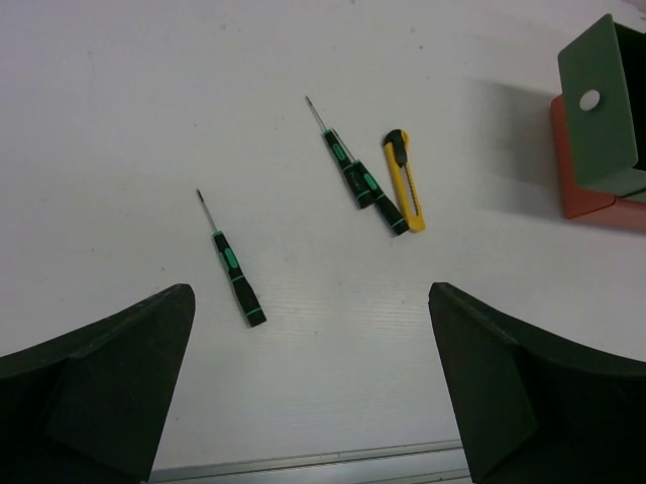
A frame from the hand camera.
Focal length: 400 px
quick one: does the lone screwdriver seen at column 232, row 268 move right or left to get to the utility knife seen at column 405, row 182?
Answer:
Right
gripper goes 5.9 centimetres forward, fingertips short of the lone screwdriver seen at column 232, row 268? Write 1 for yes and 0 for no.
Answer:
1
In the displayed image, does the utility knife seen at column 405, row 182 lie down or up relative to the lone screwdriver seen at column 232, row 268?
Answer:
Up
Moving 10 centimetres along the pointing direction, do the gripper's fingertips undershoot the utility knife seen at column 405, row 182? Write 1 for yes and 0 for no.
Answer:
1
